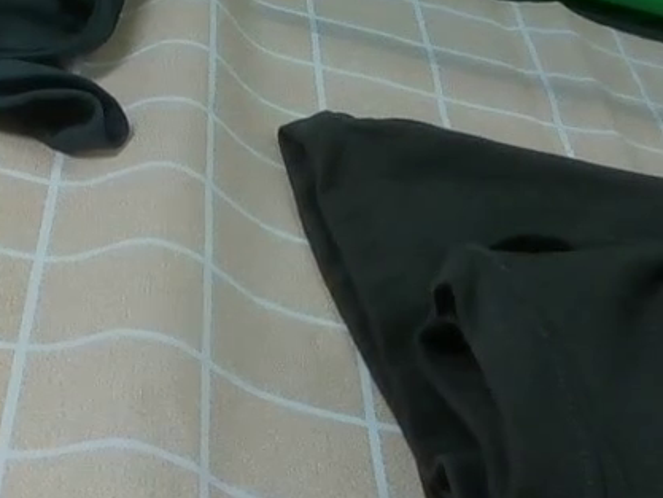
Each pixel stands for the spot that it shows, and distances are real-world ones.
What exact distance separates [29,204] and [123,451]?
0.105m

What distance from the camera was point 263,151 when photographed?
1.497ft

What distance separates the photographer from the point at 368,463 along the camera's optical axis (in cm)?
34.5

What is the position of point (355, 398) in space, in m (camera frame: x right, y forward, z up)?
(0.006, 0.366, -0.038)

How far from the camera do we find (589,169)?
0.489 m

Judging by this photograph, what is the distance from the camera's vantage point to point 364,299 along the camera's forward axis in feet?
1.290

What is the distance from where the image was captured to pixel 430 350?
366mm

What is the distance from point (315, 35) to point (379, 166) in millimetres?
108

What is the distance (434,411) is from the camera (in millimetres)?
353

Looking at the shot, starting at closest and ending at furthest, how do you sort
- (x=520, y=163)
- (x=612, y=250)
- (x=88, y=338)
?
(x=88, y=338) < (x=612, y=250) < (x=520, y=163)

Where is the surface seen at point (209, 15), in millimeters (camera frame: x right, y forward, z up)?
(-42, 495, 80)

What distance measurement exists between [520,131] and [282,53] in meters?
0.091

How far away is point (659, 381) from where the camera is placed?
0.365m

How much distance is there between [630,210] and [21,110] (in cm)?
20.0

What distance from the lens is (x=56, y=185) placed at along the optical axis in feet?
1.327

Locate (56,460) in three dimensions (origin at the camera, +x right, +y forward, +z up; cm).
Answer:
(-6.0, 30.7, -4.6)

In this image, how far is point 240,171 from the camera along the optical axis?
0.435 meters

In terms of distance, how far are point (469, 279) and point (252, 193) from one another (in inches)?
3.71

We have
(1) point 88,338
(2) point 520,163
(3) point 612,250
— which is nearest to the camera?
(1) point 88,338

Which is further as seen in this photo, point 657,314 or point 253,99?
point 253,99

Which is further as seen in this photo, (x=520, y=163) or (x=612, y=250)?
(x=520, y=163)

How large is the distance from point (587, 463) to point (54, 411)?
4.66 inches
